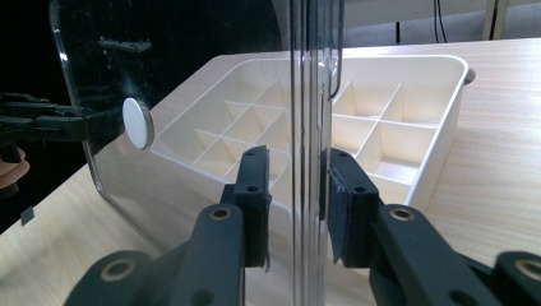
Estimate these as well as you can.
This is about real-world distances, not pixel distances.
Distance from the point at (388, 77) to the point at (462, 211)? 5.8 in
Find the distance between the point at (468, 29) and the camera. 51.9 in
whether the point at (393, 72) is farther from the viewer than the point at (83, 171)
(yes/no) no
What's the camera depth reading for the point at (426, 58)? 10.1 in
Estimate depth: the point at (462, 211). 8.7 in
